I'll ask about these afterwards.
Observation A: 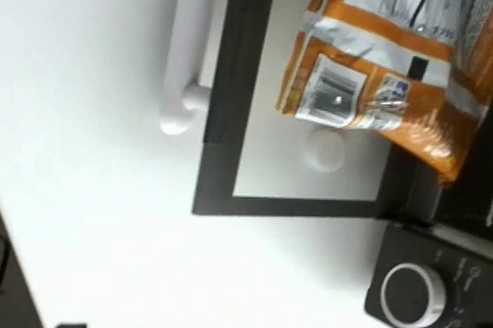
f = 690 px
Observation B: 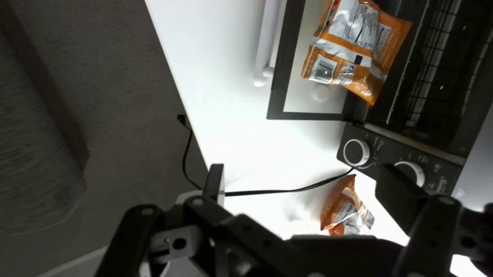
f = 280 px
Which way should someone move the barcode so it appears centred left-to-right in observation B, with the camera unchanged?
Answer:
Left.
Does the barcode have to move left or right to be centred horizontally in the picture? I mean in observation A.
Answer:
Left.
